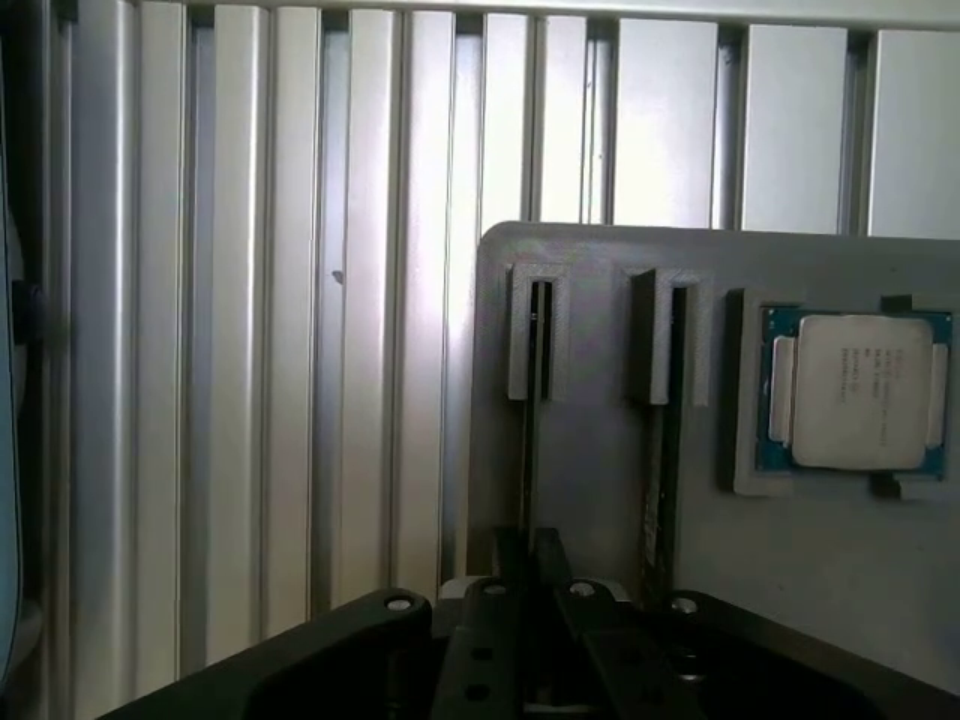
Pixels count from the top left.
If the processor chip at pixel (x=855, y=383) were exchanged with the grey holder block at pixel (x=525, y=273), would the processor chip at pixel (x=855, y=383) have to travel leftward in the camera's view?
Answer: Yes
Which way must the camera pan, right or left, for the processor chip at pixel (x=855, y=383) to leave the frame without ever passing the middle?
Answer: Left
